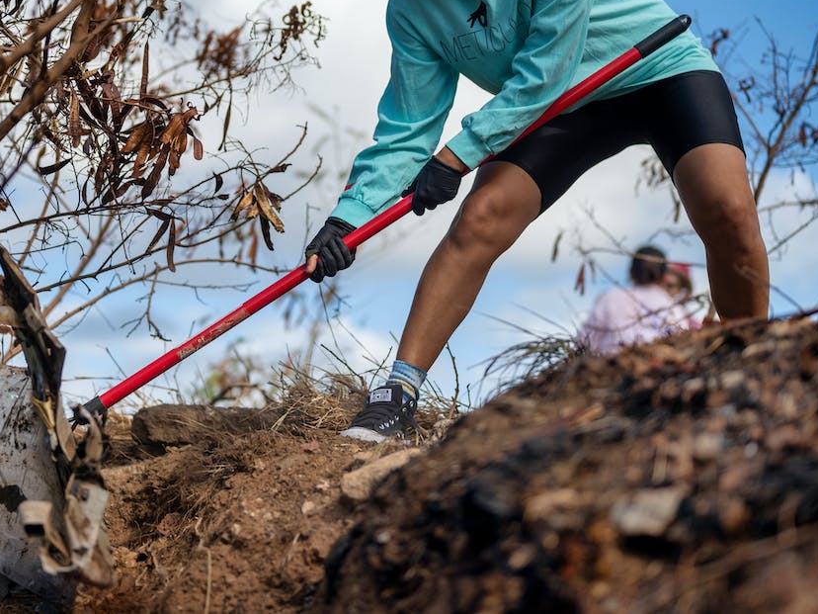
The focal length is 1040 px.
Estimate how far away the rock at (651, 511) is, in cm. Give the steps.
Edges: (609, 513), (679, 506)
Physical span ≈ 9.8 cm
Span in pixels = sqrt((679 - 609)^2 + (513 - 506)^2) = 70 px
Depth = focal length * physical span / span in pixels = 1040 * 9.8 / 70 = 145.6 cm
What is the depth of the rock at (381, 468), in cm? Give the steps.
Edges: (340, 491), (422, 451)
Physical span ≈ 23.8 cm
Span in pixels = sqrt((422 - 340)^2 + (491 - 451)^2) = 91 px
Depth = focal length * physical span / span in pixels = 1040 * 23.8 / 91 = 272.0 cm
